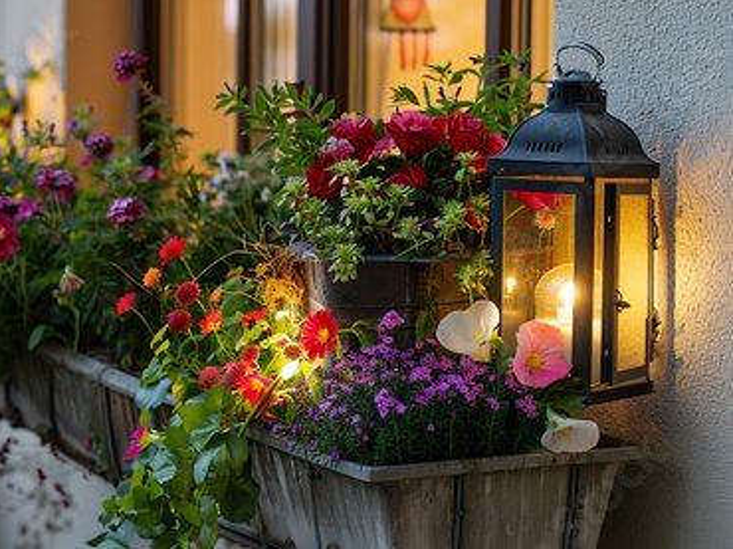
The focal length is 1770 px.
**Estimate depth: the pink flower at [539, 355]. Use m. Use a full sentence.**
The camera is separated from the pink flower at [539, 355] by 1.80m.

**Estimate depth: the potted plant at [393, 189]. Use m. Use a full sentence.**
The camera is separated from the potted plant at [393, 189] by 1.88m.

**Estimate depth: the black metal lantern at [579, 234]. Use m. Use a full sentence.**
The camera is separated from the black metal lantern at [579, 234] by 1.77m.

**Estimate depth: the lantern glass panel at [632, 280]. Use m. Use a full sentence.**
The camera is separated from the lantern glass panel at [632, 280] by 1.81m.

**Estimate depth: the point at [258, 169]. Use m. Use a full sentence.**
The camera is separated from the point at [258, 169] by 2.58m.

